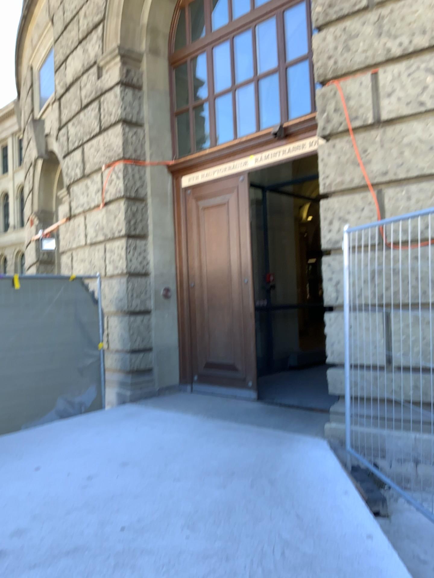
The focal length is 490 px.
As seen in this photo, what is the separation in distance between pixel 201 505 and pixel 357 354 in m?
1.87

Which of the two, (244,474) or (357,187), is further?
(357,187)

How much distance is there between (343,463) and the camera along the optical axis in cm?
394

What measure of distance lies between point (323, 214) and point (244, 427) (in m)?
2.20

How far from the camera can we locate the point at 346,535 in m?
2.75

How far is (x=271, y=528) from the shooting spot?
287 cm

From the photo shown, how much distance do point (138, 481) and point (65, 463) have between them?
820 millimetres

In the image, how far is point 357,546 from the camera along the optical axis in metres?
2.63

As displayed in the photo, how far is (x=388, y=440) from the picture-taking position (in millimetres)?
3900

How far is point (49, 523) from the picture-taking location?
306 cm

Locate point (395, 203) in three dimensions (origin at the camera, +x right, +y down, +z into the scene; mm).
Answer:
(1450, -687, 3977)

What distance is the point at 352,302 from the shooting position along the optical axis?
402 cm

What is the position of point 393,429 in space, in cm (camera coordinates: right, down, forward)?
(141, 114, 391)

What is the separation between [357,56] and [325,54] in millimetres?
302

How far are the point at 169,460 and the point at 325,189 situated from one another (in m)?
2.70

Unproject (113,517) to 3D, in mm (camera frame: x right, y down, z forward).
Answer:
(-670, 1469, 3113)

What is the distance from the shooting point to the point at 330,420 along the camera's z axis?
4.47m

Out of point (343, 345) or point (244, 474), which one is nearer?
point (244, 474)

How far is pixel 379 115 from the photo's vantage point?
4055 millimetres

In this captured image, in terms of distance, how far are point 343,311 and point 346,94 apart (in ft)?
6.20
